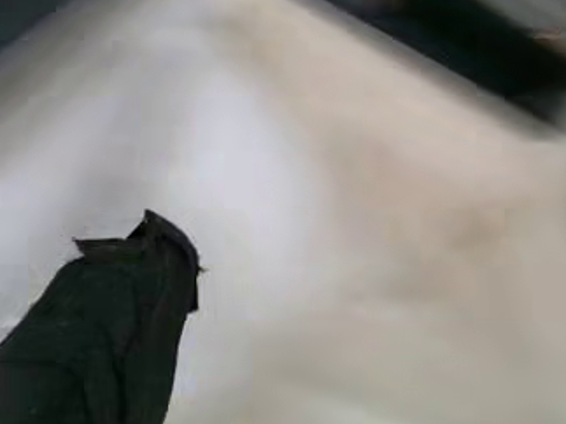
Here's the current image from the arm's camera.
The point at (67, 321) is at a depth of 74 mm.
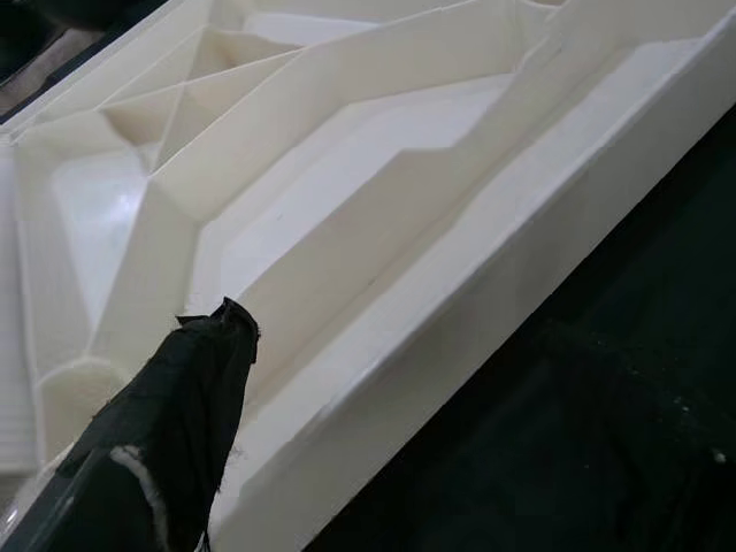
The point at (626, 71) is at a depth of 155 mm.
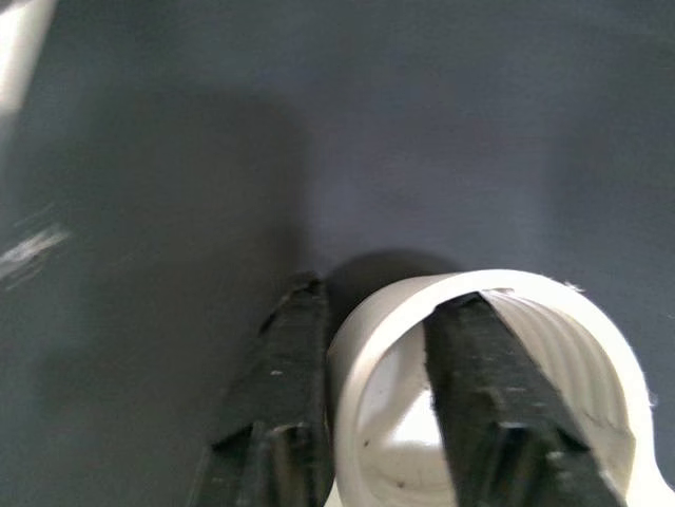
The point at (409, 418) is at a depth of 110 mm.
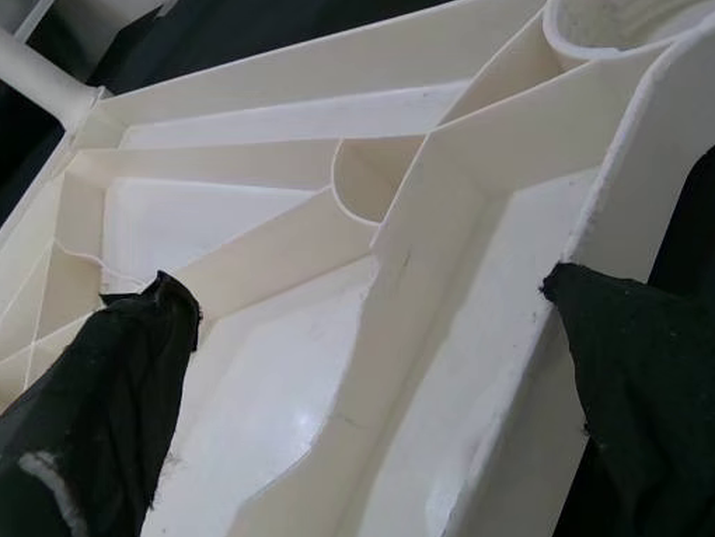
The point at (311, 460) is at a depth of 136 mm.
